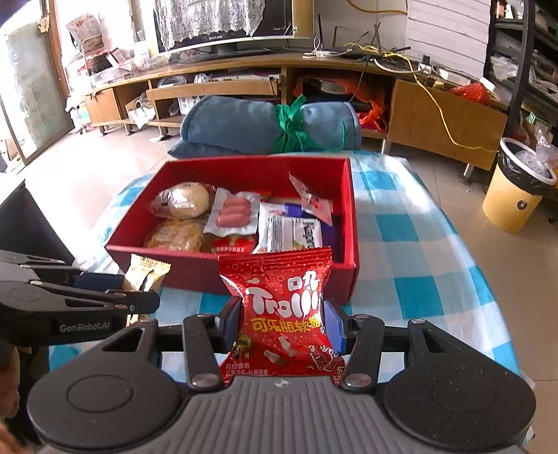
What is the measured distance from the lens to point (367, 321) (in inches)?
3.50

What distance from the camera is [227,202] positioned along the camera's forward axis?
0.341 meters

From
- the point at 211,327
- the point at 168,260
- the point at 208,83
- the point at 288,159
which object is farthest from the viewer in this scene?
the point at 208,83

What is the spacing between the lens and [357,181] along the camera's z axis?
388mm

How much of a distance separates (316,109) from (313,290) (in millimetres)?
455

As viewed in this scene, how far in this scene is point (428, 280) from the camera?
0.864 ft

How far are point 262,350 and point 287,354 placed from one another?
13mm

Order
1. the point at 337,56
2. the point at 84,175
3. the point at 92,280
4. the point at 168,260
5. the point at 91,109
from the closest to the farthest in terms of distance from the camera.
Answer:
1. the point at 92,280
2. the point at 168,260
3. the point at 337,56
4. the point at 84,175
5. the point at 91,109

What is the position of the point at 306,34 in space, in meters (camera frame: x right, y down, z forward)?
(0.096, -0.810, 0.772)

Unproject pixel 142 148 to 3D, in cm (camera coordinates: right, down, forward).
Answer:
(-71.2, -48.1, 113.5)

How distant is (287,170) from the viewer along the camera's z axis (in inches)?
13.37

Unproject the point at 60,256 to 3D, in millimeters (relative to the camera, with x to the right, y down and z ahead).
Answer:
(-428, 26, 367)

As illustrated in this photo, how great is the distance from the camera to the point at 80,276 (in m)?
0.159

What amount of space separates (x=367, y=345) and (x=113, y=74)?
65.84 inches

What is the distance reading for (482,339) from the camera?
203 millimetres

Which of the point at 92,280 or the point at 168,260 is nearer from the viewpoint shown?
the point at 92,280

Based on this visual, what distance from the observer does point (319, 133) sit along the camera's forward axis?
43.9 centimetres

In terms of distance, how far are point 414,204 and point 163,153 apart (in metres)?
1.087

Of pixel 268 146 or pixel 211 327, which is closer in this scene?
pixel 211 327

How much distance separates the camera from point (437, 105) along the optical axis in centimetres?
61.3

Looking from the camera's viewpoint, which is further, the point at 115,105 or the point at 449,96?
the point at 115,105

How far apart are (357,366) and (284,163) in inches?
12.03

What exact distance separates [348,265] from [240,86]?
2.796 ft
